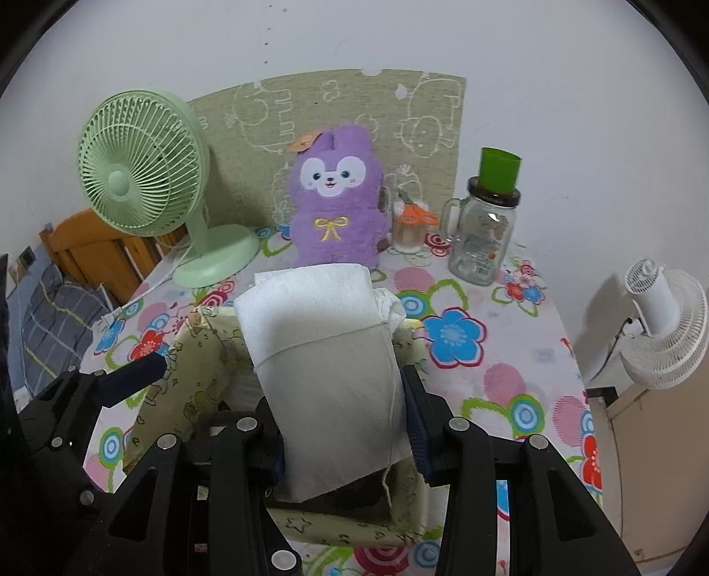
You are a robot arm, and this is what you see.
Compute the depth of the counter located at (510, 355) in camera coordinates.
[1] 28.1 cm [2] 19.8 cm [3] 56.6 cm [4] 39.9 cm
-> 1
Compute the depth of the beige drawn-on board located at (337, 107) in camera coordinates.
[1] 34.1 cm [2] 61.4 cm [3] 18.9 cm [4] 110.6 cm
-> 1
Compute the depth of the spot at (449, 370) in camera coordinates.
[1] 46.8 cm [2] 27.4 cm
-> 2
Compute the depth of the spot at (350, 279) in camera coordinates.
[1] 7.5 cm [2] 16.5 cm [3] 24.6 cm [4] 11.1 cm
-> 4
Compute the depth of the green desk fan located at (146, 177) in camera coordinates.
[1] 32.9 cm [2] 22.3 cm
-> 2
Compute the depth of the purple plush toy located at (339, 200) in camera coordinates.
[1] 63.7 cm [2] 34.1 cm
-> 2
